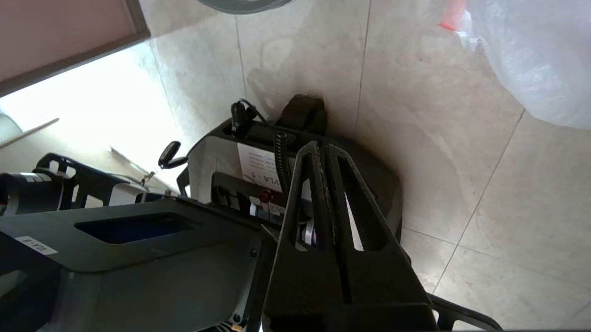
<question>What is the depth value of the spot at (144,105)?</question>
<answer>It's about 42.2 in away.</answer>
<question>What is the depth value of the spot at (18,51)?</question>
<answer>It's about 24.6 in away.</answer>
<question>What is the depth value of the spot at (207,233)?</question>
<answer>It's about 15.3 in away.</answer>
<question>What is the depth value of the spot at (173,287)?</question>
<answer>It's about 12.4 in away.</answer>
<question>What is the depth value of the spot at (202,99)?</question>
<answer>It's about 36.1 in away.</answer>
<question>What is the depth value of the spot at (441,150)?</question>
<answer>It's about 26.1 in away.</answer>
